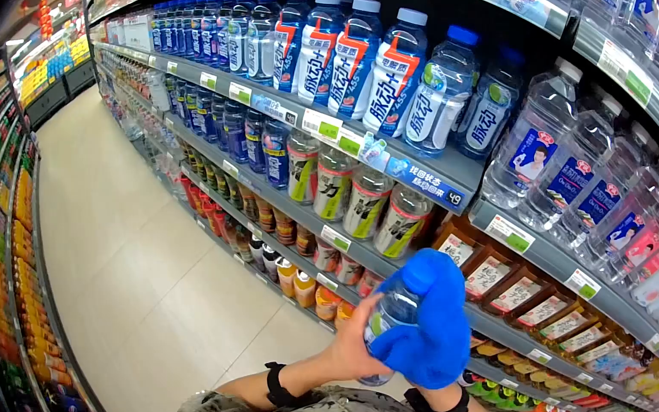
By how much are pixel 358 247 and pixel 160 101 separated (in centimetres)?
103.3

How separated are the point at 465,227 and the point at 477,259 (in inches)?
3.43

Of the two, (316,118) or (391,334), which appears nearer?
(391,334)

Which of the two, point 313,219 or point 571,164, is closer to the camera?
point 571,164

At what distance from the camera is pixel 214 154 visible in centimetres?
82.0

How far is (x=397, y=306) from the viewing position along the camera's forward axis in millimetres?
265

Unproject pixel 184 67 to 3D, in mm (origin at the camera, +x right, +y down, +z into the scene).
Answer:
(-440, -407, 614)

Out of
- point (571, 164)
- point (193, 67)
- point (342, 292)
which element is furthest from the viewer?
point (342, 292)

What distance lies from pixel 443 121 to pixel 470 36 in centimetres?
13.0

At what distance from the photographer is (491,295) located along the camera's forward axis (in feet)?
1.588

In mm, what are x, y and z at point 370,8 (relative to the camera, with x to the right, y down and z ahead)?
(51, -285, 296)

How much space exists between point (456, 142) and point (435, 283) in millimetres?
287

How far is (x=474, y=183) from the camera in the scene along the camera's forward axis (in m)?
0.361

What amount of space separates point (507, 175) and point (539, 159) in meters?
0.055

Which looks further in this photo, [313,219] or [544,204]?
[313,219]

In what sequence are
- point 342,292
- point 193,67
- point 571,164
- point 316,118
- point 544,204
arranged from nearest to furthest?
point 571,164, point 544,204, point 316,118, point 193,67, point 342,292

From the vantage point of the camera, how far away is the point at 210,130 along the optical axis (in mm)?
776

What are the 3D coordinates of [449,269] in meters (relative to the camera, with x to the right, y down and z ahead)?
(0.125, 0.067, 0.251)

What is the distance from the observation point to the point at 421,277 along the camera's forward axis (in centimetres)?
24.8

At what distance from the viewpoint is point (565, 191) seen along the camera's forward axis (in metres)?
0.247

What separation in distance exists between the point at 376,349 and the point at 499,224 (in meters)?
0.261

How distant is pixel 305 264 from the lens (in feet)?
3.051

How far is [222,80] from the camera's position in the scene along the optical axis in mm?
542
